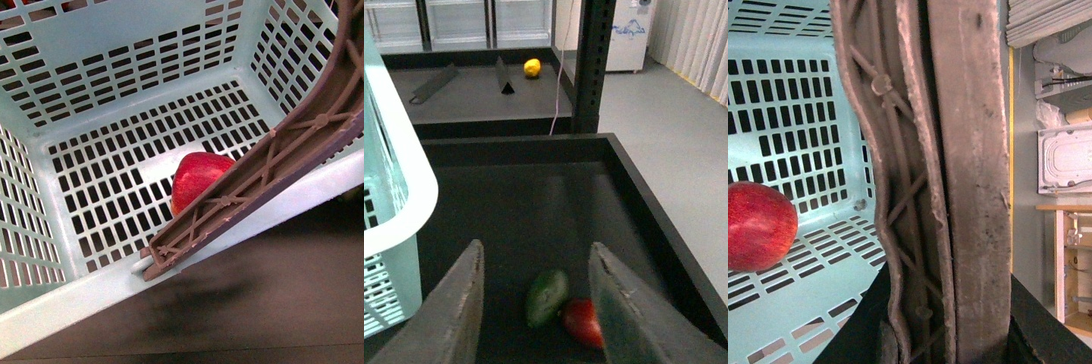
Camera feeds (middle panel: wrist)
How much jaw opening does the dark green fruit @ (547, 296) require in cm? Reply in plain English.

The width across the dark green fruit @ (547, 296) works out to 4.9 centimeters.

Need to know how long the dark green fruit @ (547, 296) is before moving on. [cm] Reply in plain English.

The estimate for the length of the dark green fruit @ (547, 296) is 9.0 centimeters.

